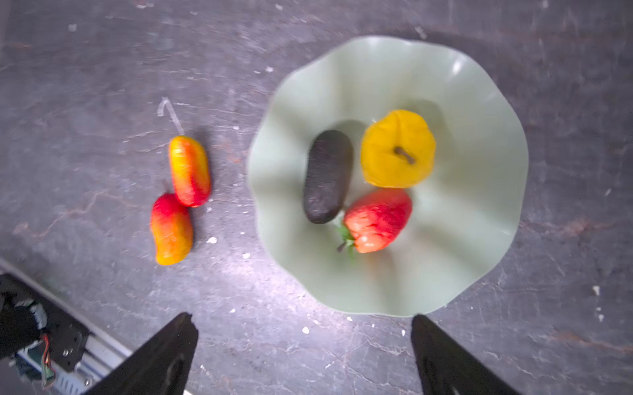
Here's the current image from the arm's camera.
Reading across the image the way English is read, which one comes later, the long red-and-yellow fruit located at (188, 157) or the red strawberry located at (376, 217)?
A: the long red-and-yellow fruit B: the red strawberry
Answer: B
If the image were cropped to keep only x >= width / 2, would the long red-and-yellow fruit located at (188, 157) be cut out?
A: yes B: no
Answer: A
